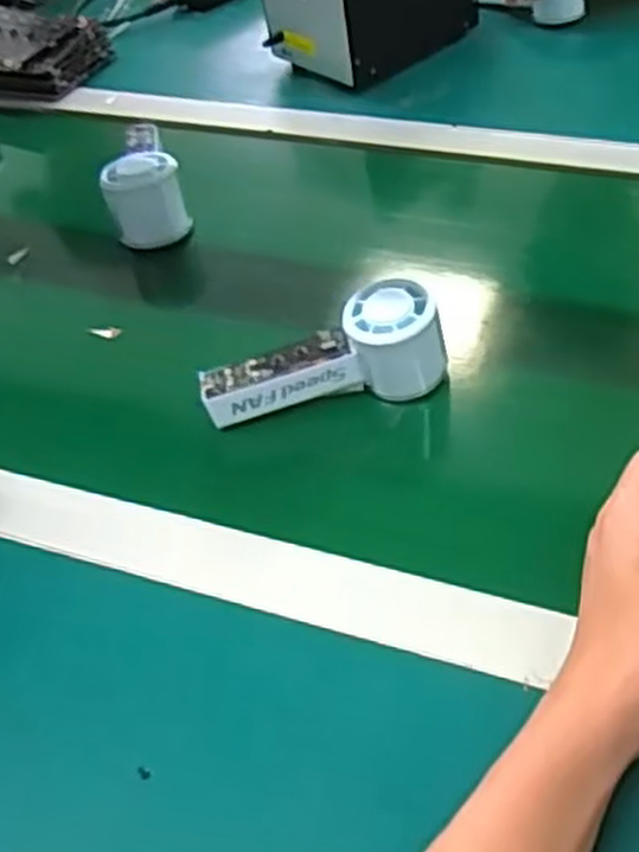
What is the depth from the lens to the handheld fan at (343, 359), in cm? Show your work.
Edge pixels: (198, 381), (443, 333)
Actual size parallel to the image plane ≈ 15.6 cm
Size in pixels = sqrt((443 - 198)^2 + (381 - 333)^2) = 250 px
Focal length ≈ 930 px
Depth = focal length * actual size / size in pixels = 930 * 15.6 / 250 = 58.0 cm
